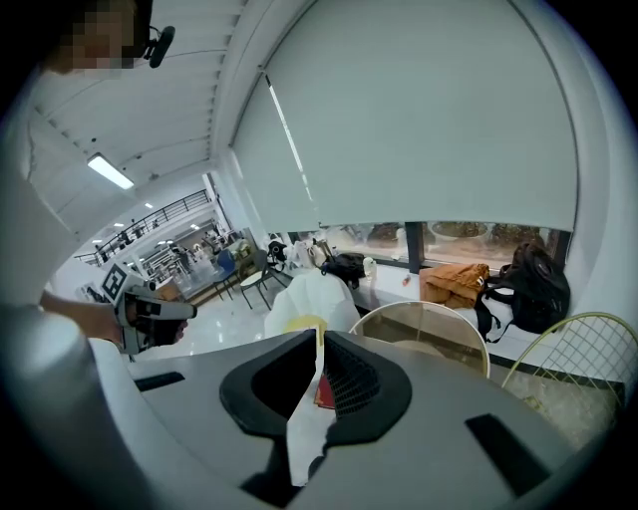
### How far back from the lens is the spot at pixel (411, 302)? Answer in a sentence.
It's roughly 716 mm from the lens.

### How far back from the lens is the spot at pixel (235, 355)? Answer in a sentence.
It's roughly 63 mm from the lens.

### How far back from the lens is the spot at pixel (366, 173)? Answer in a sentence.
It's roughly 843 mm from the lens.

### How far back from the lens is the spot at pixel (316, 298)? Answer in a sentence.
It's roughly 1126 mm from the lens.

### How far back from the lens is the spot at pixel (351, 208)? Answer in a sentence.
It's roughly 1068 mm from the lens.

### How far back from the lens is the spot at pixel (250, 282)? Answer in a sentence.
It's roughly 1774 mm from the lens.

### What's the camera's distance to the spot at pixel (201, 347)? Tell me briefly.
Roughly 1502 mm from the viewpoint.

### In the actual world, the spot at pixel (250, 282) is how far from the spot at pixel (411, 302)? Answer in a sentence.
I'd say 1732 mm.

